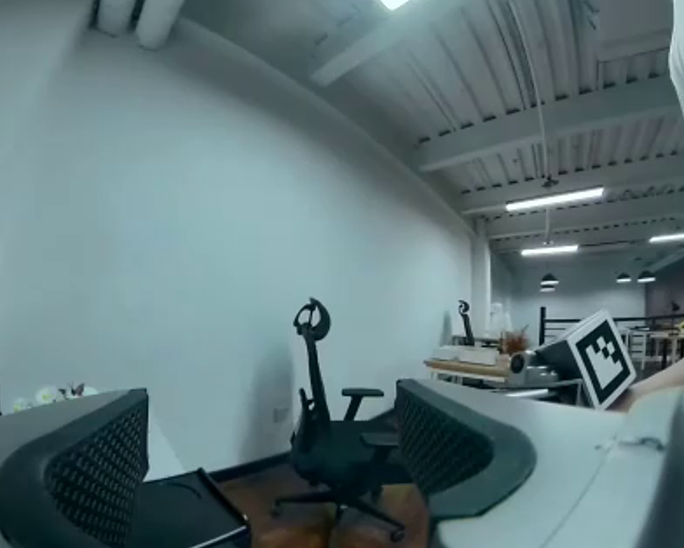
Point (140, 199) sits 89 cm from the camera.
Point (362, 37) has a depth from the camera of 125 cm.
Point (492, 369) appears at a camera distance of 169 cm.
